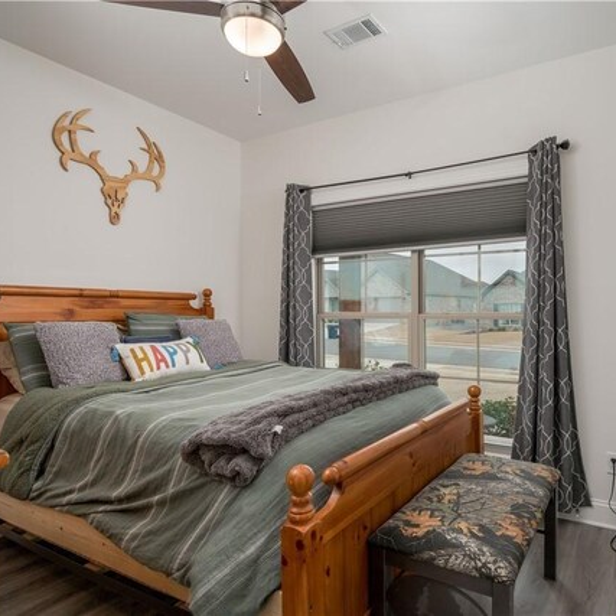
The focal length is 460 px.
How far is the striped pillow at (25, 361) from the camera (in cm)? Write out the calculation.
Edges: (17, 323), (38, 388)
Real size ≈ 35.5 cm
Size in the image = √((38 − 17)² + (388 − 323)²) = 68 px
Distance from the camera = focal length × real size / size in the image = 460 × 35.5 / 68 = 240.1 cm
